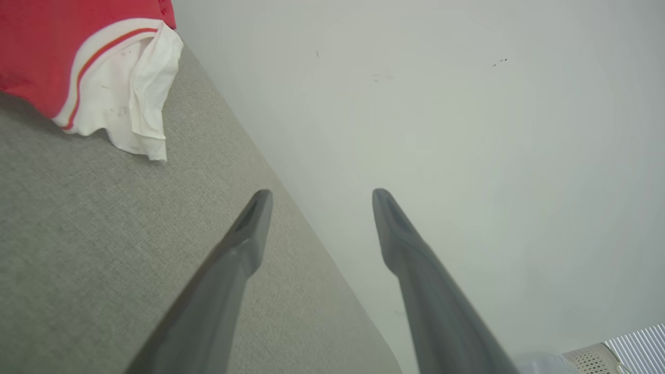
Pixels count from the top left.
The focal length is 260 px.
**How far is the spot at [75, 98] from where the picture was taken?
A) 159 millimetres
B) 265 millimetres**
A

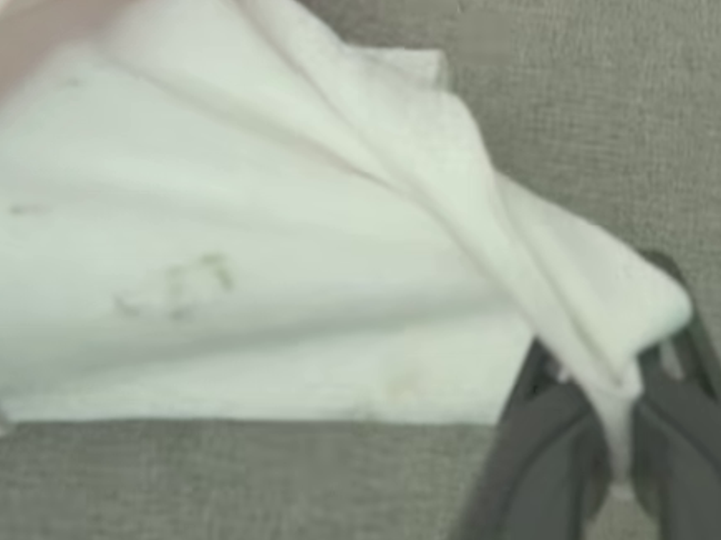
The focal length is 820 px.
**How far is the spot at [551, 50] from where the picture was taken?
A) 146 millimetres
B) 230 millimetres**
B

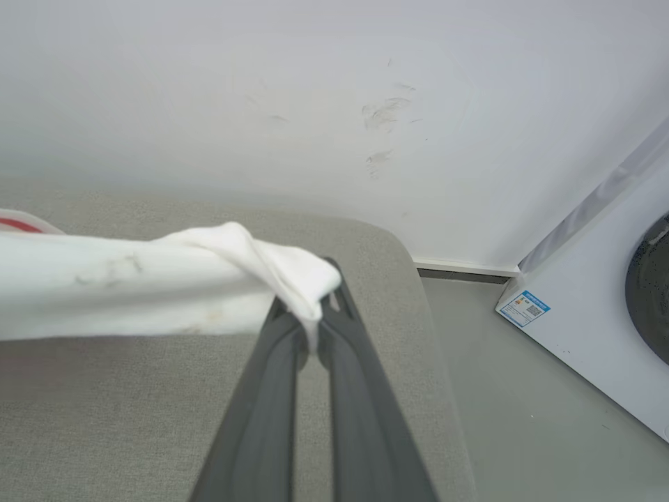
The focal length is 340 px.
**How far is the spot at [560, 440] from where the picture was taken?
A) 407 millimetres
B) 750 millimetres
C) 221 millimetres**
B

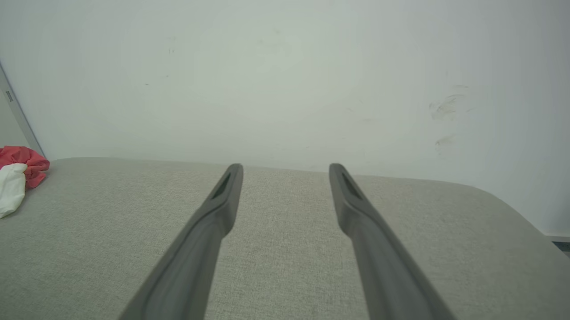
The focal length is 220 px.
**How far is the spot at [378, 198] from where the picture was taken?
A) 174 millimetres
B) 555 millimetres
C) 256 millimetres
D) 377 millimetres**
D

